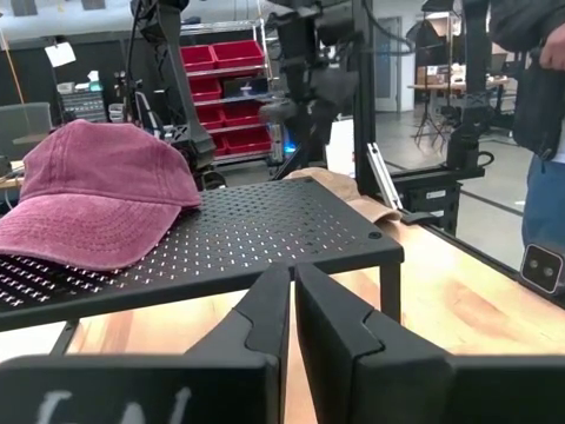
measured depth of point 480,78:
79.5 centimeters
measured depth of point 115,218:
28.3 centimeters
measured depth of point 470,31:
77.1 centimeters
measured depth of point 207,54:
436.4 centimeters
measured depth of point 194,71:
430.5 centimeters
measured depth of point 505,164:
406.6 centimeters
